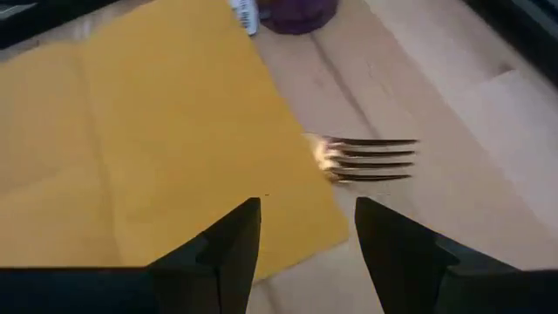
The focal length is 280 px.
Query: Is the fork at [366, 160] left or right of the gripper, and by how much?
Result: right by 3.8 cm
Query: From the tips of the fingers, how far forward along the approach axis is the fork at [366, 160]?
Result: approx. 5.0 cm
